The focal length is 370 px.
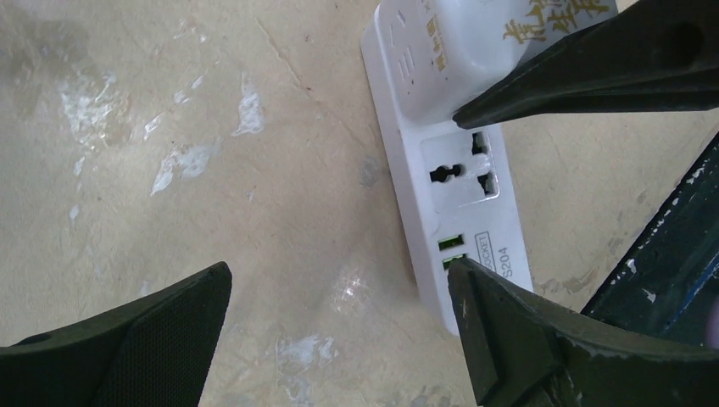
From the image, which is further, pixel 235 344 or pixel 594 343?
pixel 235 344

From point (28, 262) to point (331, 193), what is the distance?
149mm

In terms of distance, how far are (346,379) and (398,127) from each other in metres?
0.155

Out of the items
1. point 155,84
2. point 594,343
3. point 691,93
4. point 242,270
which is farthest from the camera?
point 242,270

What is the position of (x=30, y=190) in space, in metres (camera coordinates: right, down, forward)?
(-0.156, -0.008, 0.168)

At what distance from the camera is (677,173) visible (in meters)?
0.246

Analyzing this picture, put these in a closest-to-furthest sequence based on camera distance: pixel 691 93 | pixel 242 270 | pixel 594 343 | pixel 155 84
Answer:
pixel 594 343
pixel 691 93
pixel 155 84
pixel 242 270

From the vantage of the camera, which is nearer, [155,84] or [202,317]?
[202,317]

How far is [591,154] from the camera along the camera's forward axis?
0.228m

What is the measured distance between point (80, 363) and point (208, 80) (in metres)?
0.143

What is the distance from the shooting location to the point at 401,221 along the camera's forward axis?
0.210m

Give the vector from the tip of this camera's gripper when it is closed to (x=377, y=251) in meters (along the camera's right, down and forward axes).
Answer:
(0.015, 0.002, 0.062)

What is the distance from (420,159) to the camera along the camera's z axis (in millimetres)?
166

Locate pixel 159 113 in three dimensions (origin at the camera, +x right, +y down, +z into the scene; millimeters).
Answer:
(-98, -45, 173)

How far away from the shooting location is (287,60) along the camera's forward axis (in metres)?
0.181

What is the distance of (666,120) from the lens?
0.236 metres

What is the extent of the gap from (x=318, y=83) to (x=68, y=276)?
15.7 cm

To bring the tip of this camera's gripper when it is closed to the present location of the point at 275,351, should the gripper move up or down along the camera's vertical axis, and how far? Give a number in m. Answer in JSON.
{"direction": "down", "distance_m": 0.059}

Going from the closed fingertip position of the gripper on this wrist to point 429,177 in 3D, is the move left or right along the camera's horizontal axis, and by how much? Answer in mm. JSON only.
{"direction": "right", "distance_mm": 38}

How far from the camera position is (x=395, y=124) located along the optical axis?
16.6cm

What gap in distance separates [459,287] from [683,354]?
0.090 m

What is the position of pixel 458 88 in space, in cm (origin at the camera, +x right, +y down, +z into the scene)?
(2.9, -3.7, 11.3)

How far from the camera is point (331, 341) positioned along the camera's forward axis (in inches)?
8.46

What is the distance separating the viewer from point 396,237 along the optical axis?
0.211m

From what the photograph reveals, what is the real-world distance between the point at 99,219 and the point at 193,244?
45 mm

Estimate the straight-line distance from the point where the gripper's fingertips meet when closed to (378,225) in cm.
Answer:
6.3
